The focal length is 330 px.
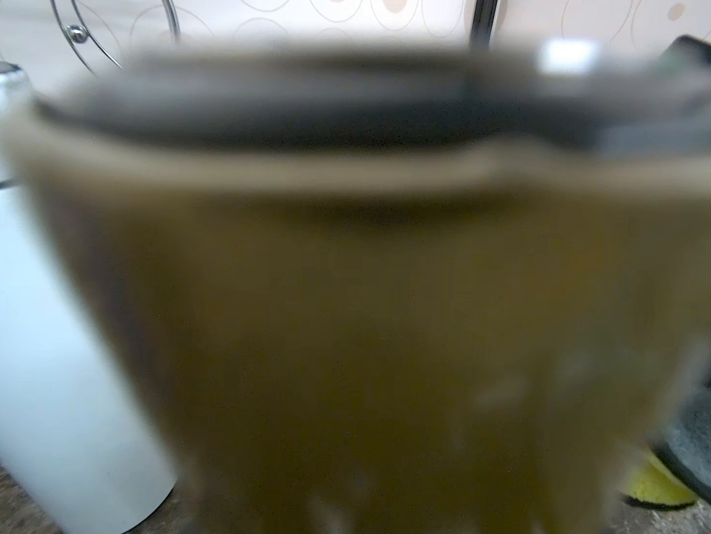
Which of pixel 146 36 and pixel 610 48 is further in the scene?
pixel 610 48

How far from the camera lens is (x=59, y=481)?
0.175 m

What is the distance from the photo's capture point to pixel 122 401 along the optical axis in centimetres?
18.2

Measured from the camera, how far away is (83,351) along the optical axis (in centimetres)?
15.5

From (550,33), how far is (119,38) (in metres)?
0.646

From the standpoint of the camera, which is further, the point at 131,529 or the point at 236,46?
the point at 236,46

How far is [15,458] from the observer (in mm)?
163

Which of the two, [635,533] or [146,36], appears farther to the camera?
[146,36]

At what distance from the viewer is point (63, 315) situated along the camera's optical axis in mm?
144

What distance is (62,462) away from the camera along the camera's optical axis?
0.554 ft

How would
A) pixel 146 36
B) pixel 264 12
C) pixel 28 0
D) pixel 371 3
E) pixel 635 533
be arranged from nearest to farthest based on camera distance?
pixel 635 533 → pixel 28 0 → pixel 146 36 → pixel 264 12 → pixel 371 3

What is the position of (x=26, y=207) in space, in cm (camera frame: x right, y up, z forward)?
(-13.2, 2.3, 14.8)

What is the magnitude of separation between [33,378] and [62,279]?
0.038 metres

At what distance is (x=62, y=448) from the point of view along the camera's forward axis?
0.165 m

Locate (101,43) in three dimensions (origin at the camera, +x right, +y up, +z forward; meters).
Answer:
(-0.288, 0.240, 0.408)

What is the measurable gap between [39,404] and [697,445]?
26.1 centimetres

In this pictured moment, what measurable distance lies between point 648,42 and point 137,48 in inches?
27.24

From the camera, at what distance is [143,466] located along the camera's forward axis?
0.205 metres

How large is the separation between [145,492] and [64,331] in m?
0.120

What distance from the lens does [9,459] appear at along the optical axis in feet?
0.536

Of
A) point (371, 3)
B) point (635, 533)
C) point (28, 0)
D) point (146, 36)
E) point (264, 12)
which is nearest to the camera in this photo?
point (635, 533)

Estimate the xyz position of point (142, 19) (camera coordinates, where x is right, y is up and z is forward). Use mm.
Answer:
(-248, 274, 415)

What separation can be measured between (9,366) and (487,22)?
796mm
